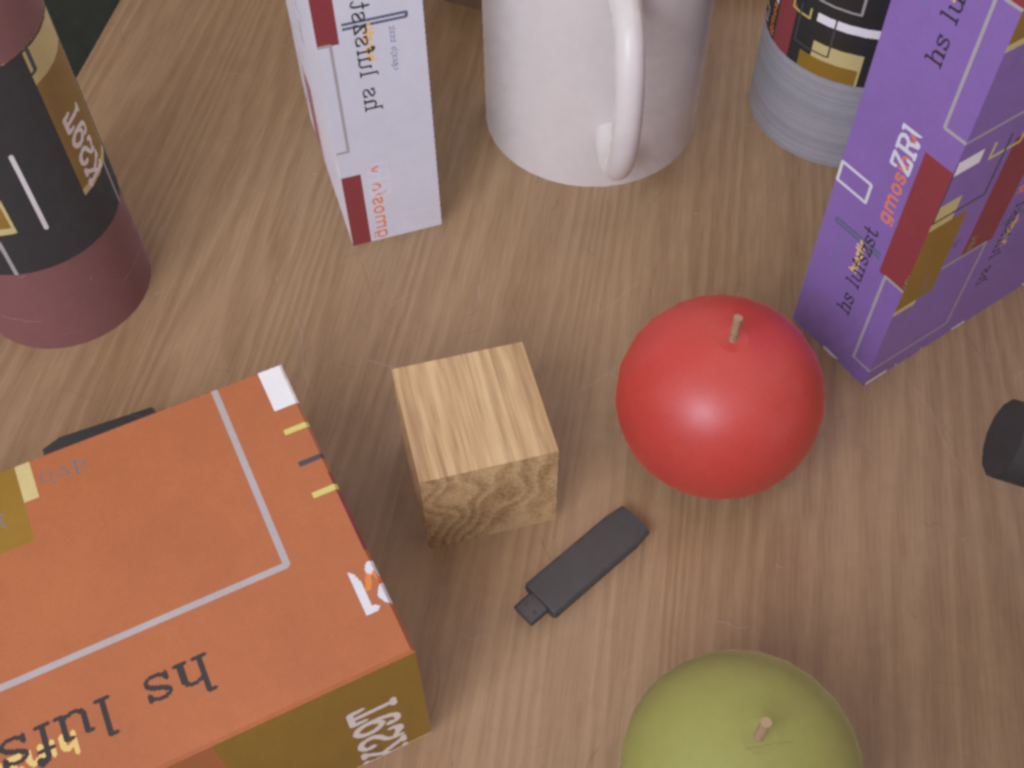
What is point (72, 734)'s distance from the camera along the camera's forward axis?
261 millimetres

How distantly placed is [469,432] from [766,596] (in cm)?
10.4

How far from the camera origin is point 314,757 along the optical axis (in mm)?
295

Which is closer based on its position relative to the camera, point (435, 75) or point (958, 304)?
point (958, 304)

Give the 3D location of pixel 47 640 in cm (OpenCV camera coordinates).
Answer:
(-11.2, 6.2, 27.5)

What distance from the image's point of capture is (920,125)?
12.15 inches

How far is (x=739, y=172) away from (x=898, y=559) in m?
0.17

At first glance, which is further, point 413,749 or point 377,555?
point 377,555

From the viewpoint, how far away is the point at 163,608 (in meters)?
0.28

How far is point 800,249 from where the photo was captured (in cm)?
42.5

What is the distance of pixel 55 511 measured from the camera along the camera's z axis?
295mm

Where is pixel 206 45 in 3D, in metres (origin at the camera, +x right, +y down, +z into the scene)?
(-0.133, -0.148, 0.496)

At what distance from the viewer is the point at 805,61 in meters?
0.42

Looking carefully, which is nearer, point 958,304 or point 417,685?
point 417,685

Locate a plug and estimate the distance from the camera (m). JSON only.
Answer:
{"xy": [581, 565], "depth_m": 0.346}

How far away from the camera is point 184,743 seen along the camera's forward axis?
260 mm

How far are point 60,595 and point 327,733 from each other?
75mm

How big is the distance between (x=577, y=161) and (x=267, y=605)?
226 mm
